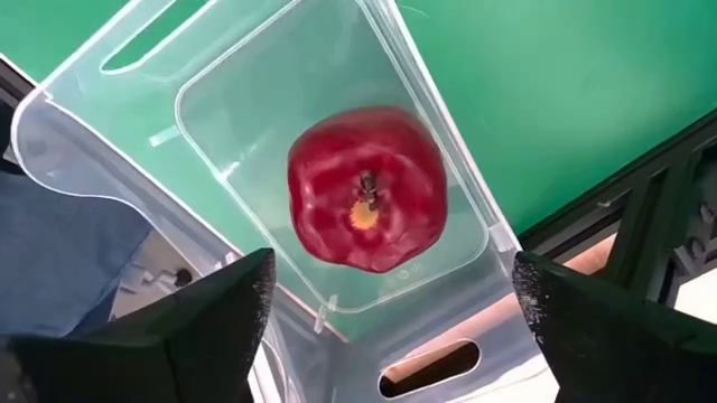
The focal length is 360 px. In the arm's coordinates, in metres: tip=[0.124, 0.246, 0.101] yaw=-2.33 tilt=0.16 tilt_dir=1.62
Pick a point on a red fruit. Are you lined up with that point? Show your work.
Red fruit: at (366, 189)
Going straight down, the gripper lands at: (400, 223)
Error right in the image ≈ -0.012 m
Error up in the image ≈ 0.013 m
Image right, in the arm's axes = (cos(yaw), sin(yaw)) = (cos(-2.33), sin(-2.33)) = (-0.688, -0.725)
Image up, in the arm's axes = (-sin(yaw), cos(yaw)) = (0.725, -0.688)
Move = error right × image right + error up × image up = -0.012 × (-0.688, -0.725) + 0.013 × (0.725, -0.688) = (0.018, 0.000) m
New position = tip + move = (0.124, 0.246) + (0.018, 0.000) = (0.142, 0.246) m
Distance to move = √(0.018² + 0.000²) = 0.018 m
Lined up (within 0.02 m)? 0.018 < 0.02, so yes
